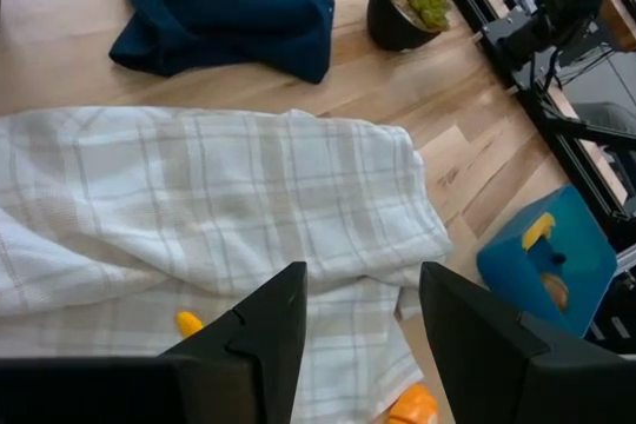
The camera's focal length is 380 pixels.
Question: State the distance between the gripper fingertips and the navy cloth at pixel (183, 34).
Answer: Right now, the navy cloth at pixel (183, 34) is 0.281 metres from the gripper tips.

